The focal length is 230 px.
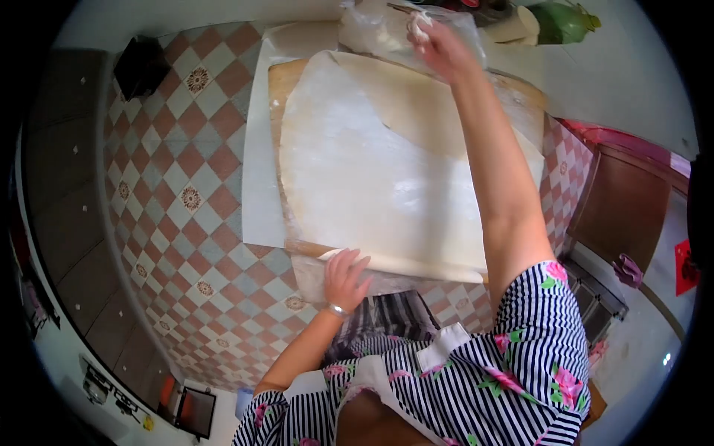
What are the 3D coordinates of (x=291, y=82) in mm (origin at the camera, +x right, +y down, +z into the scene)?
(-129, -250, 383)

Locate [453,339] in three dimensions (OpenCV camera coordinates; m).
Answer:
(0.115, 0.154, 0.225)

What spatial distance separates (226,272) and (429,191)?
1197mm

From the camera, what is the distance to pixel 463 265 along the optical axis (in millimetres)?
576

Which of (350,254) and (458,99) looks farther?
(350,254)

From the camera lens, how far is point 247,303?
1.241 metres

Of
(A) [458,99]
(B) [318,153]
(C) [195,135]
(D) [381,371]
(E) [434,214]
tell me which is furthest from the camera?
(C) [195,135]

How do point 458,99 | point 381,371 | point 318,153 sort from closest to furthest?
point 381,371, point 458,99, point 318,153

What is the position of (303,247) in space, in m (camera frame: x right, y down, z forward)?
(-0.119, 0.081, 0.491)

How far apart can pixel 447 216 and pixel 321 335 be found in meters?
0.401

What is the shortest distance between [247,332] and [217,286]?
17.22 inches

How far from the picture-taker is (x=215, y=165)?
928 mm

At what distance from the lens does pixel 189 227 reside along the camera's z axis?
100.7cm

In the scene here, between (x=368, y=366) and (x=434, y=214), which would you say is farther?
(x=434, y=214)

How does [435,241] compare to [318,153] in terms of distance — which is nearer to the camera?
[318,153]

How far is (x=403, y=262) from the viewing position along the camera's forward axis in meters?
0.568

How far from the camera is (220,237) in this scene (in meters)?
1.043

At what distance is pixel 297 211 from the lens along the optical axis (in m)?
0.486

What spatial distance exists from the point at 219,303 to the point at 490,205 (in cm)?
157.6

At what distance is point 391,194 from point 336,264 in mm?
194

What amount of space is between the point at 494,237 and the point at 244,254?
1.168m

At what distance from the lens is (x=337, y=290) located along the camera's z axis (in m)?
0.454

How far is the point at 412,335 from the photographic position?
19.98 inches
